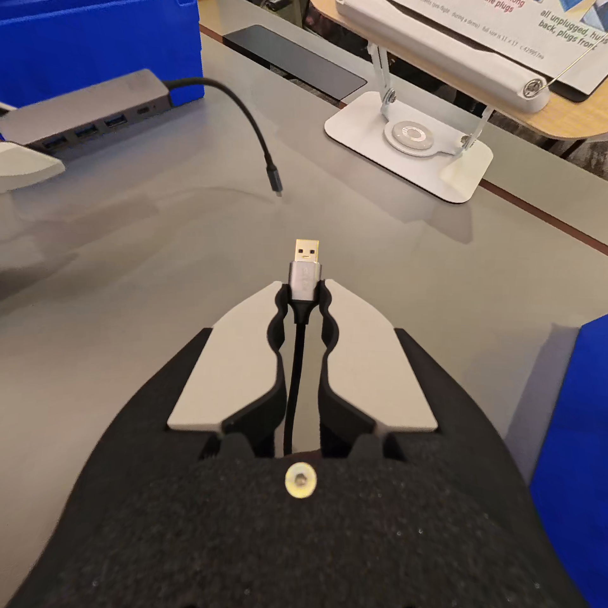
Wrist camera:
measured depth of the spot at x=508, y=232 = 31.9 cm
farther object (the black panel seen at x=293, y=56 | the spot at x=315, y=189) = The black panel seen at x=293, y=56
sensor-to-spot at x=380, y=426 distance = 6.3 cm
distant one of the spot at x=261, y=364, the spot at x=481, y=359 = The spot at x=481, y=359
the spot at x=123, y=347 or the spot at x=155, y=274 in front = The spot at x=123, y=347
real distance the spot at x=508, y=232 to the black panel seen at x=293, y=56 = 46.4 cm
